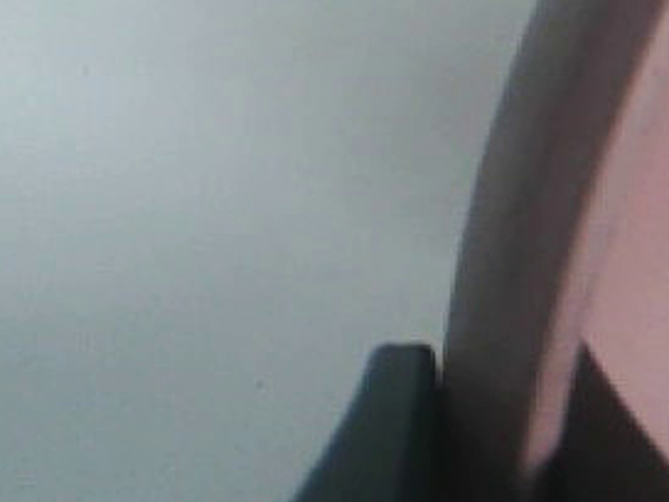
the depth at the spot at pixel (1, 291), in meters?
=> It's roughly 0.240 meters from the lens.
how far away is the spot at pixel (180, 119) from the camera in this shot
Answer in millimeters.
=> Maybe 240 millimeters.
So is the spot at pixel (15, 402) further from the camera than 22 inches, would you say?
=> no
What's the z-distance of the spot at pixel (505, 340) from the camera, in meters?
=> Roughly 0.091 meters.
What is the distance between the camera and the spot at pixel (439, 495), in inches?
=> That's 4.0 inches.
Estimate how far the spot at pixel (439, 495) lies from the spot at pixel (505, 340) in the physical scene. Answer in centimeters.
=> About 1.7 centimeters, straight-line.
